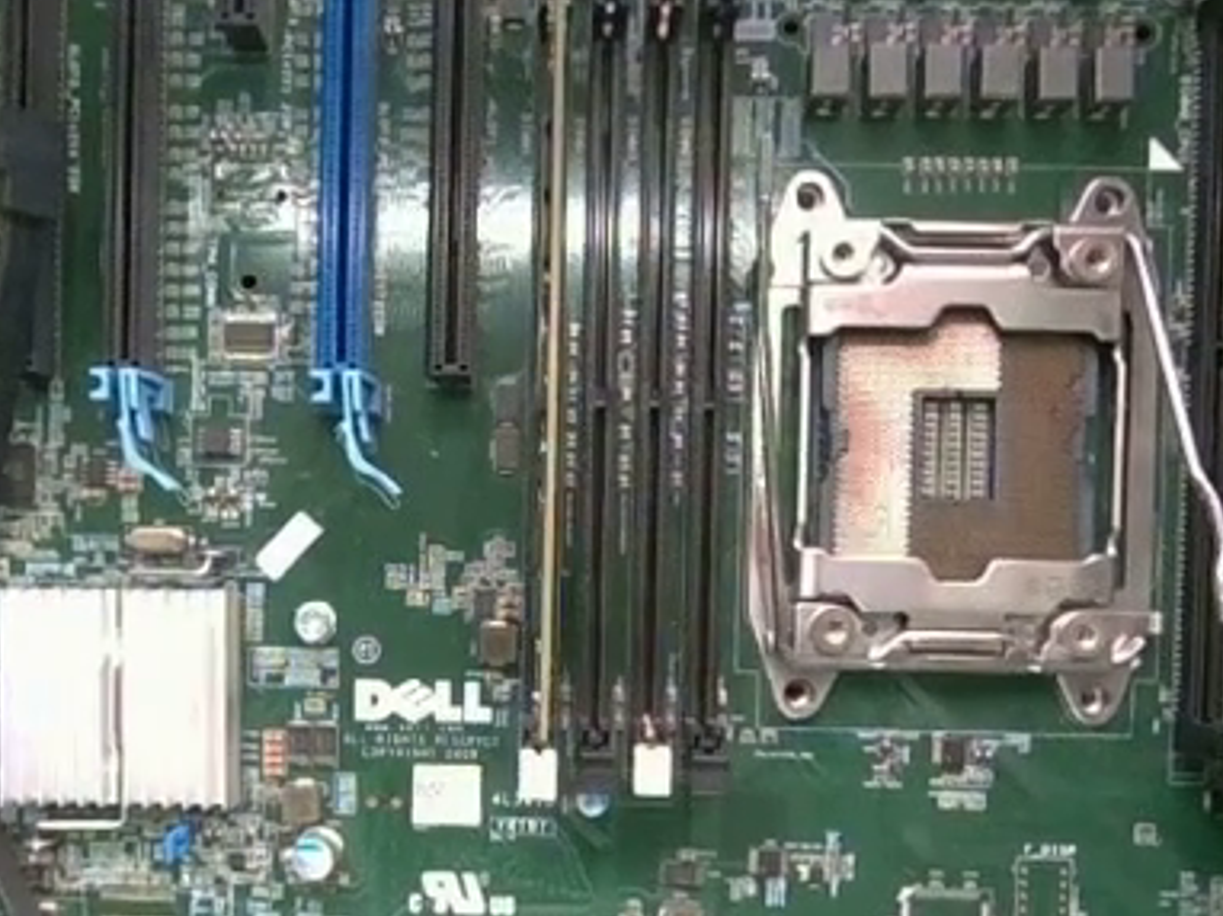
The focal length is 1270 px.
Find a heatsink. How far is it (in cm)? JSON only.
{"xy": [116, 677], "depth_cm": 24.0}
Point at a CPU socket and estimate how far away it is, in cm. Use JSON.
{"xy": [955, 373], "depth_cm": 23.7}
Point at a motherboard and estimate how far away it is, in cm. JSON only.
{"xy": [686, 485], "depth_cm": 23.9}
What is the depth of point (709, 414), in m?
0.24
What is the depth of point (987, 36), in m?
0.24
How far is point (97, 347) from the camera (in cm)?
24.5
